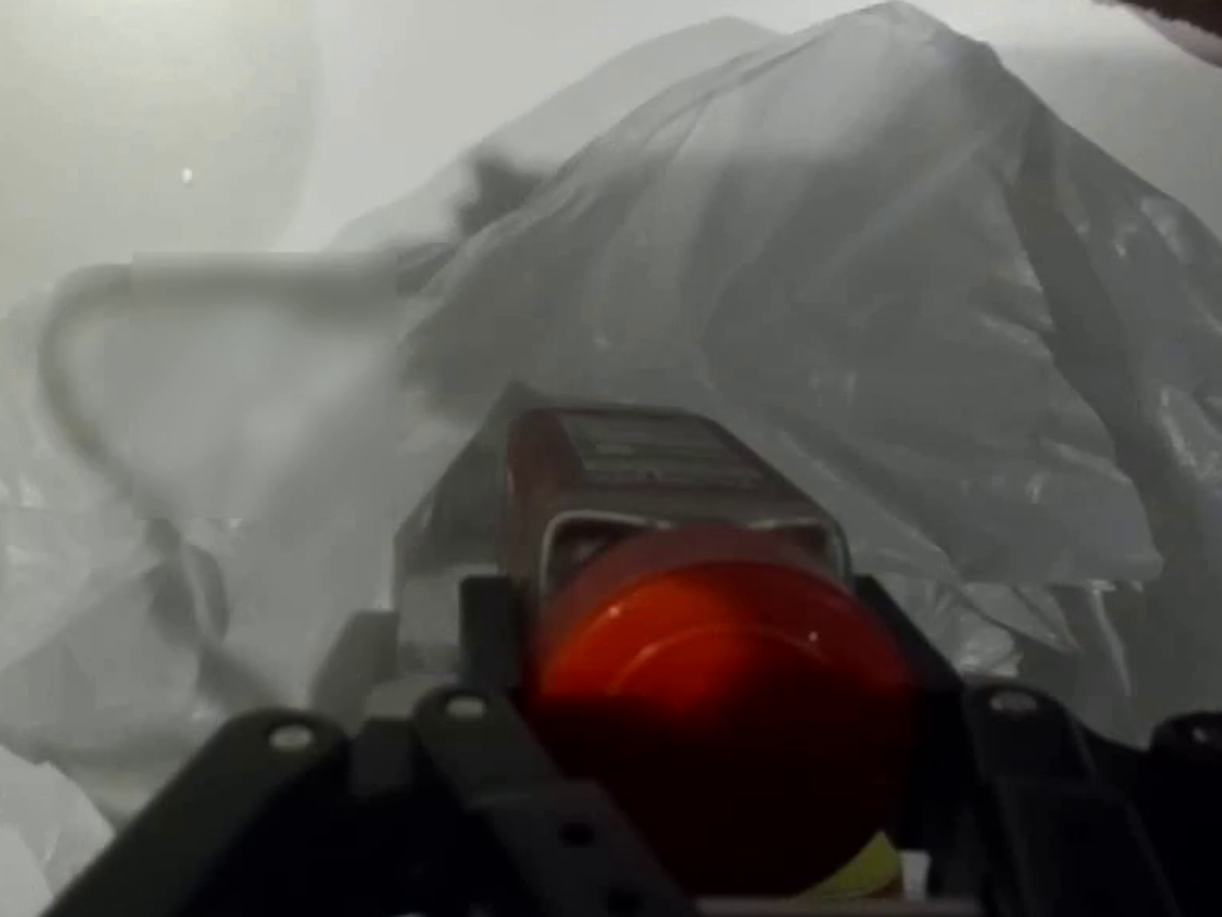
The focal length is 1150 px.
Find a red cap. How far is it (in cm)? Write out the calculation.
Position in the image: (718, 689)
Opposite edges: (591, 564), (867, 840)
Size in the image = √((867 - 591)² + (840 - 564)²) = 390 px
Real size ≈ 4.5 cm
Distance = focal length · real size / size in the image = 1150 · 4.5 / 390 = 13.3 cm
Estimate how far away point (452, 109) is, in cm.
23.8
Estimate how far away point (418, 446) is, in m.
0.232
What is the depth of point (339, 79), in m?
0.235
